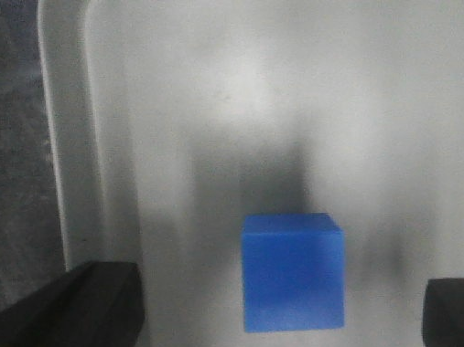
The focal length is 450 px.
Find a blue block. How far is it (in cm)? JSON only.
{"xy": [292, 251], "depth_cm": 15.3}
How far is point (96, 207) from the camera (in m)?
0.181
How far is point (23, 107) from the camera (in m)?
0.179
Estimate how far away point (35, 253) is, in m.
0.188
